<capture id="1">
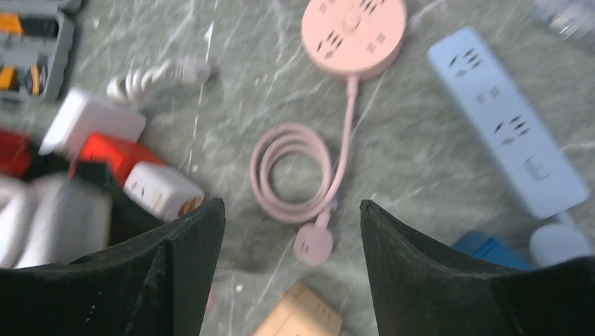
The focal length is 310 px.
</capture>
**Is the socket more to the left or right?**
right

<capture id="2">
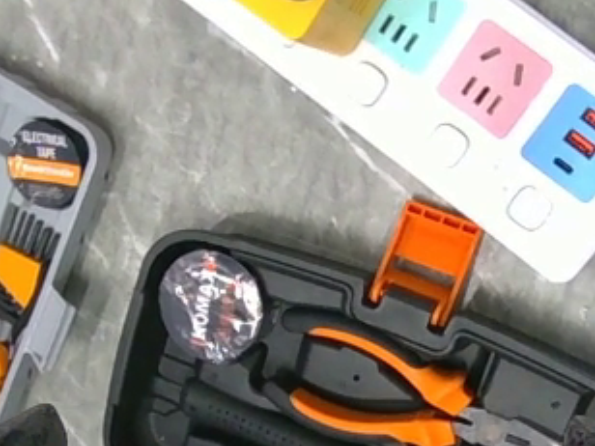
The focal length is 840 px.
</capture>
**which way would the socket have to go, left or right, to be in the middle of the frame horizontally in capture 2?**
left

